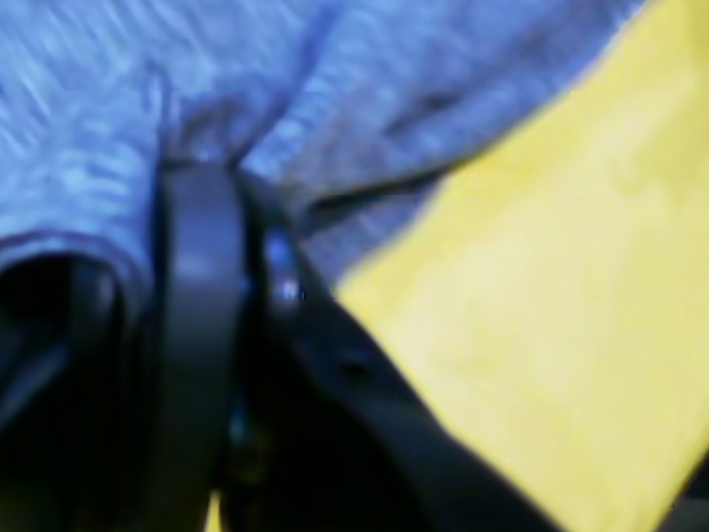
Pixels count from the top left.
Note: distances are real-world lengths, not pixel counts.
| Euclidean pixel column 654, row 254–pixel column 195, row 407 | 0.242 m. |
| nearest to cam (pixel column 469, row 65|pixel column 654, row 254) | Pixel column 469, row 65. |
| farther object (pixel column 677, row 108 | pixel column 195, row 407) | Pixel column 677, row 108. |
